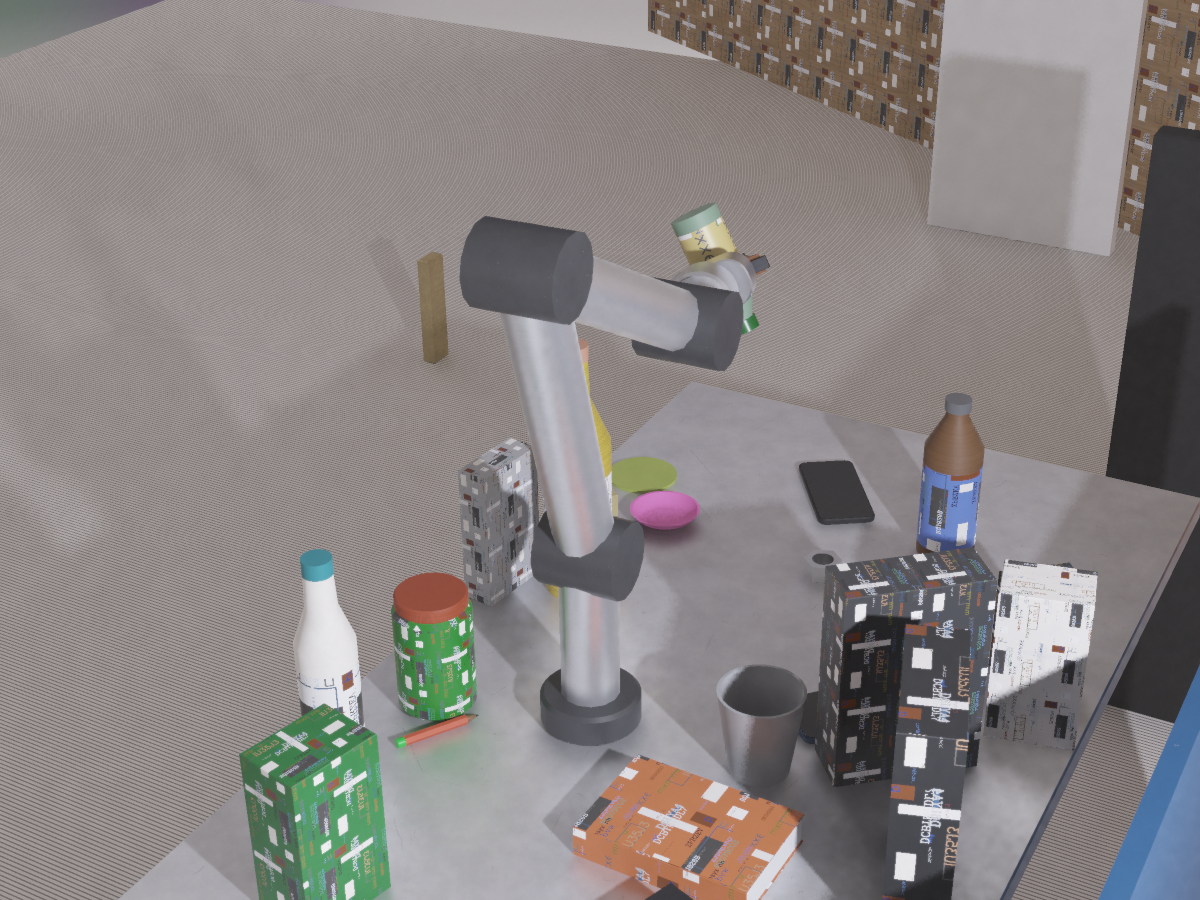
How far would I have to move to get from the nut located at column 818, row 563 to the bottle located at column 950, row 480 in a straight line?
0.18m
what depth is the phone located at column 836, row 492 at
2.20m
Calculate the distance from the box located at column 317, row 810 to the phone located at column 836, row 492.
0.91m
